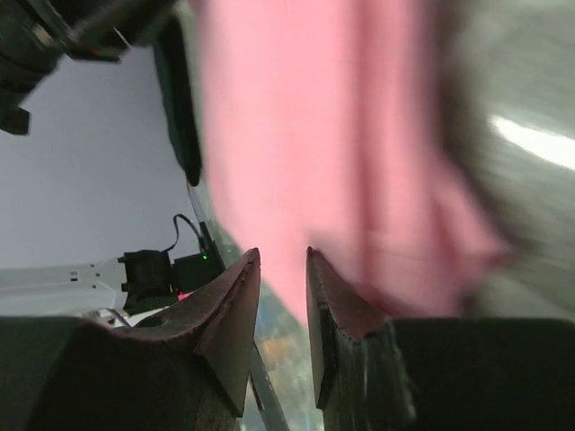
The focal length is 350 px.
Prompt: Compute the depth of the spot at <514, 233> in camera coordinates. Use cm.
Response: It's 7.8 cm away.

Prompt: Tell me how far into the scene the spot at <128, 170> sits, measured from the camera. Use cm.
Response: 75.2 cm.

Prompt: How much greater is the camera distance to the spot at <270, 333> than to the spot at <507, 231> in cm?
Response: About 25.4 cm.

Prompt: Tell me the distance from the camera to the spot at <446, 302>. Use cm.
Response: Somewhere near 10.1 cm.

Prompt: Give the 3D distance separating the spot at <270, 333> and the spot at <517, 36>. Use cm.
Response: Looks like 31.0 cm.

Prompt: how far is the spot at <446, 302> from the spot at <27, 229> in real life
Use cm.
Response: Best guess: 87.2 cm.

Prompt: i need the depth for the spot at <517, 36>
Use cm.
Response: Estimated at 6.8 cm.

